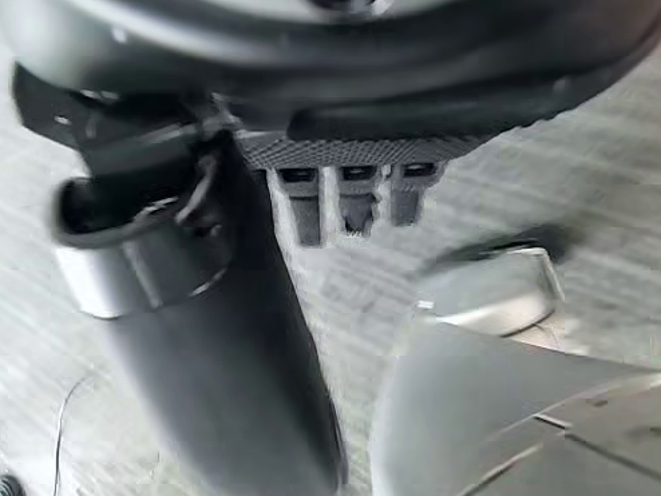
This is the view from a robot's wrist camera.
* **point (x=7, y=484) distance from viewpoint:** 86 cm
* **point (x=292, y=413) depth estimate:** 7 cm
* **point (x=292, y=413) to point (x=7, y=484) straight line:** 119 cm
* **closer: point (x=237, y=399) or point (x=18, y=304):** point (x=237, y=399)
